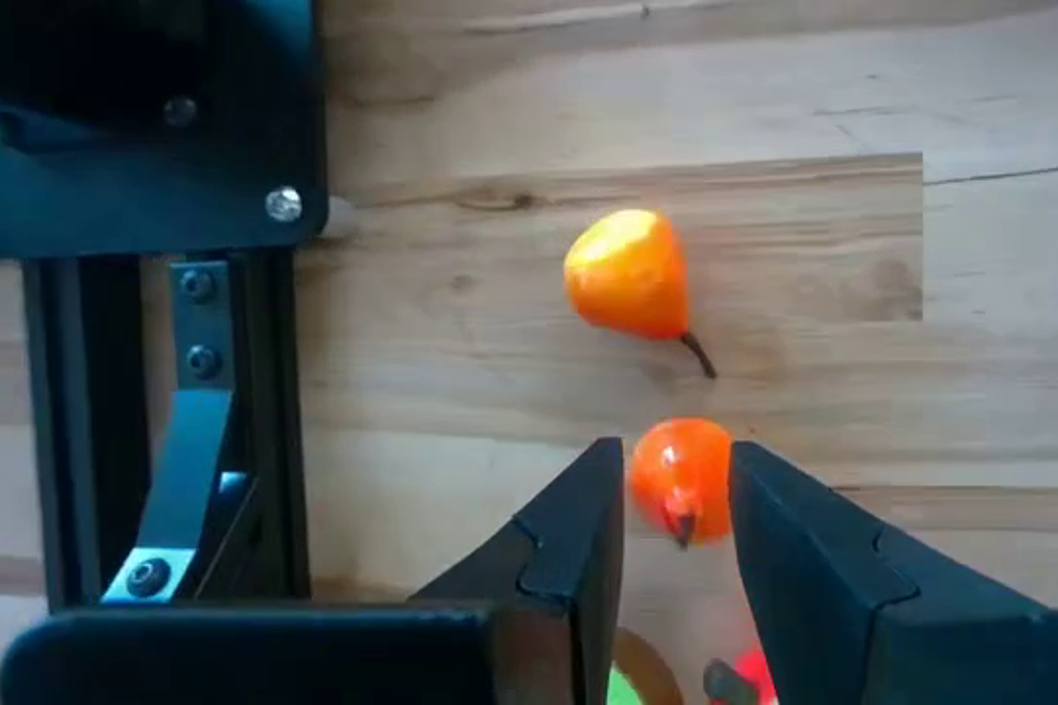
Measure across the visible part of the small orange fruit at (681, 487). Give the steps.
Actual size ≈ 3.3 cm
Endpoints: (681, 418), (681, 545)
Size in the image = 545 − 418 = 127 px
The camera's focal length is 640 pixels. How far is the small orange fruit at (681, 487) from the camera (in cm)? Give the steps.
Depth = focal length × actual size ÷ size in the image = 640 × 3.3 ÷ 127 = 16.6 cm
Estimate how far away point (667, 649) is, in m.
0.182
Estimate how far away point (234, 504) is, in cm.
17.0
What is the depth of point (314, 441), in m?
0.197
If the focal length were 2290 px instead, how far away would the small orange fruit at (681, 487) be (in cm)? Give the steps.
Depth = focal length × actual size ÷ size in the image = 2290 × 3.3 ÷ 127 = 59.5 cm
